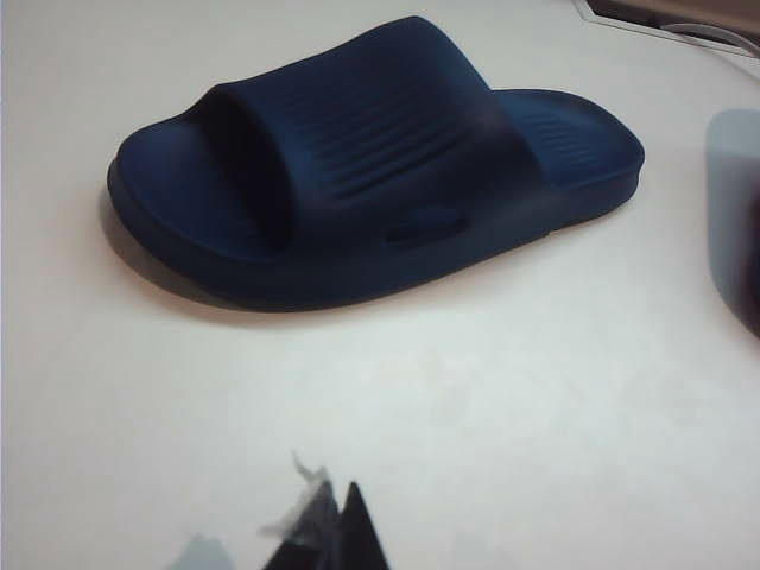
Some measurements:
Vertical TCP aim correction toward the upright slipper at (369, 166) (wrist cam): Up.
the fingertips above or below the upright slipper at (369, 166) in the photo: Below.
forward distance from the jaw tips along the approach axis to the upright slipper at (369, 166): 134 mm.
